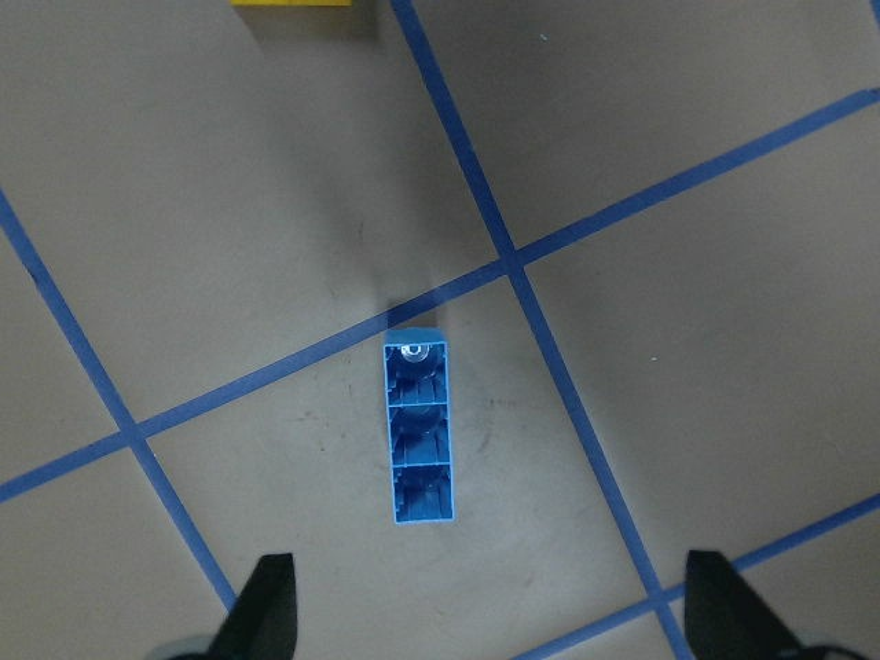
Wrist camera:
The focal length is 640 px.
To line the gripper up with the blue block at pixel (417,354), it needs to move 2.8 centimeters to the left.
The blue block appears at a camera distance of 34.6 centimeters.
Aiming the end effector at the blue block requires, in the camera image, a move up.
